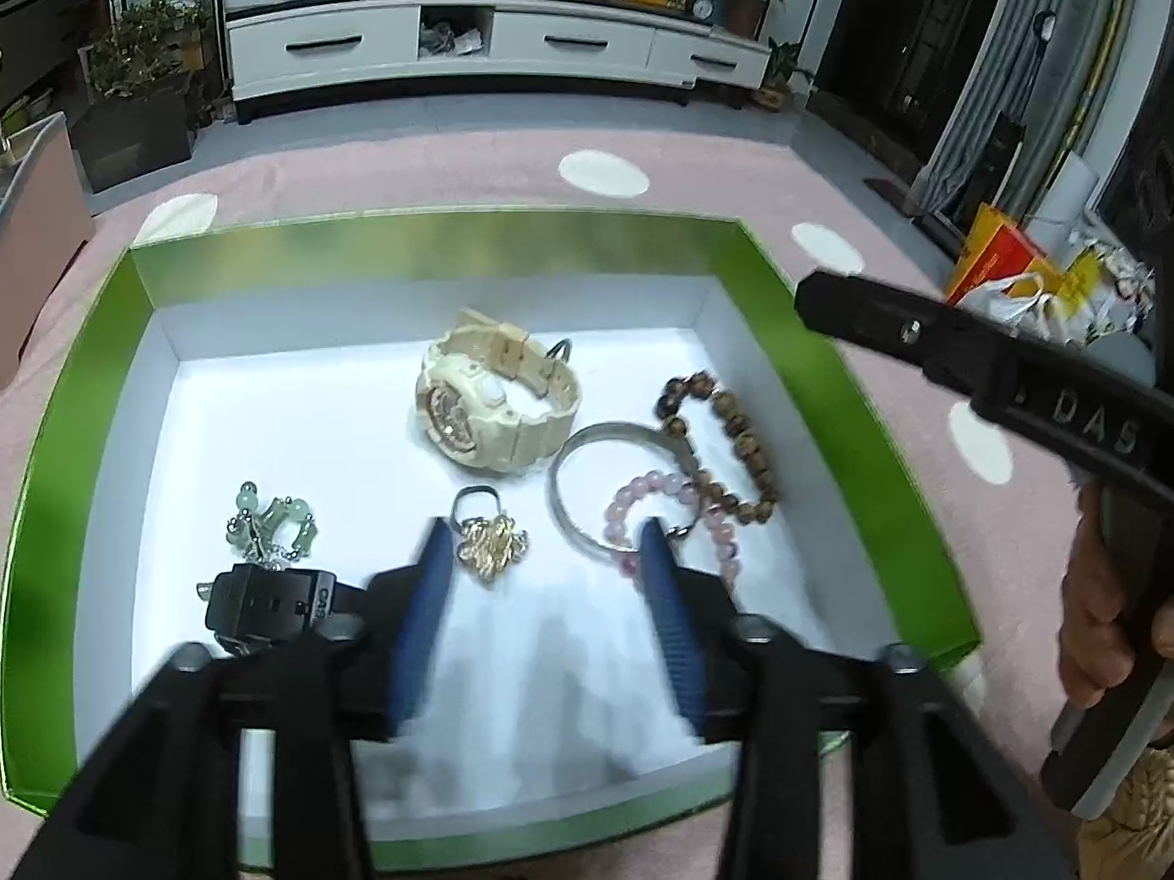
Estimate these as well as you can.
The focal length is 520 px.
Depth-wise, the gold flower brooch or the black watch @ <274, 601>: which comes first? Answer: The black watch.
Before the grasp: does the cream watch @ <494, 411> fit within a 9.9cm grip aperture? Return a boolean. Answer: True
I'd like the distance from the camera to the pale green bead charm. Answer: 17.0cm.
